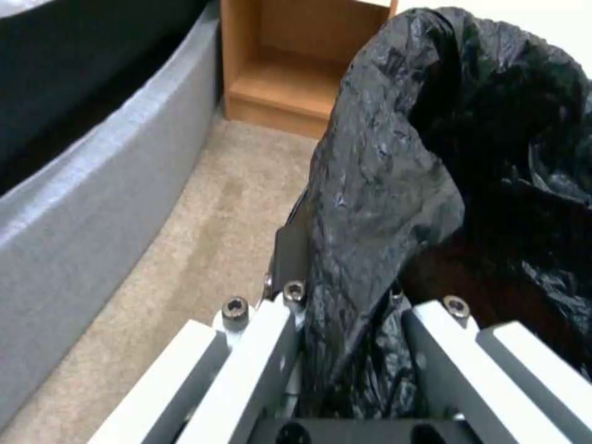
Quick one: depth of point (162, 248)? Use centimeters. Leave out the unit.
56.1

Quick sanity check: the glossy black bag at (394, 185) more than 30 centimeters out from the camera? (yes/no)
No.

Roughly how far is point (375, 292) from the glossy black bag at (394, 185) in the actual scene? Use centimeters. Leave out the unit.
3.3

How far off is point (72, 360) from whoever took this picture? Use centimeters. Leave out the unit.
42.6

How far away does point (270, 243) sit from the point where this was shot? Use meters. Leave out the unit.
0.597

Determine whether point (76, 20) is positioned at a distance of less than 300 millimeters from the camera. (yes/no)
No.

